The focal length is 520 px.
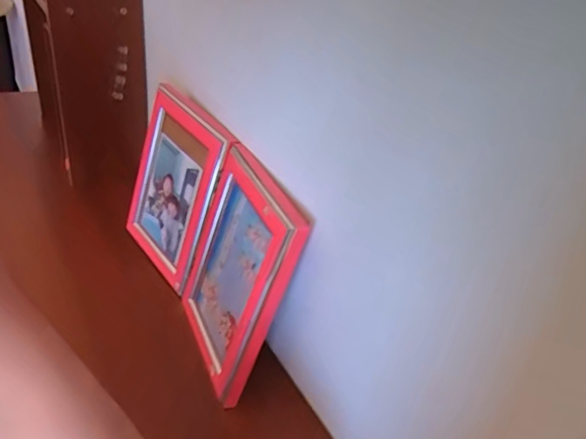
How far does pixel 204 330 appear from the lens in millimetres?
518

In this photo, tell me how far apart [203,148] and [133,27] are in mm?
259

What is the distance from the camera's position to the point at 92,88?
679mm

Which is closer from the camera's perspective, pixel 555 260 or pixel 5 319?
pixel 5 319

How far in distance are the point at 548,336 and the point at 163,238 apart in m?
0.406

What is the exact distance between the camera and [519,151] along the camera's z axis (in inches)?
9.45

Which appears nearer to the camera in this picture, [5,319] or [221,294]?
[5,319]

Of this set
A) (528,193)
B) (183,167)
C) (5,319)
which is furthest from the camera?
(183,167)

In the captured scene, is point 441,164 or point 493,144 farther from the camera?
point 441,164

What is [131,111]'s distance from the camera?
0.728m

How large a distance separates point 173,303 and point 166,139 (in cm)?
18.2

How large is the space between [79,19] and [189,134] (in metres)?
0.233

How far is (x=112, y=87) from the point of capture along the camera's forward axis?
69.6 centimetres

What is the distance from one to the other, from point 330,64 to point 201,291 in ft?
0.985

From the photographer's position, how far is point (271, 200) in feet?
1.358

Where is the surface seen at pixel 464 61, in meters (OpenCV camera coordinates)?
(0.054, -0.050, 0.165)

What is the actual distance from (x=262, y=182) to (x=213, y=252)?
0.120 m

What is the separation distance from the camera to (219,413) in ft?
1.543

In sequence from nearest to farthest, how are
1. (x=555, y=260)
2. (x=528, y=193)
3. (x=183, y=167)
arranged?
(x=528, y=193) → (x=555, y=260) → (x=183, y=167)

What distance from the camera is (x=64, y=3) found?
23.58 inches

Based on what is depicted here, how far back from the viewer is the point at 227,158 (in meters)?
0.486

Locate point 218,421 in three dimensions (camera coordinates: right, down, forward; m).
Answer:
(-0.067, 0.182, 0.466)

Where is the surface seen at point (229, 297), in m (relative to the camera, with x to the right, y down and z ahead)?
(-0.059, 0.072, 0.479)
